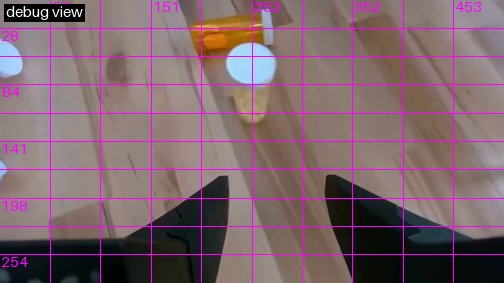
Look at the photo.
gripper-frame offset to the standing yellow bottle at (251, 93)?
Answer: Left: 1.4 centimeters / up: 3.0 centimeters / forward: 5.1 centimeters.
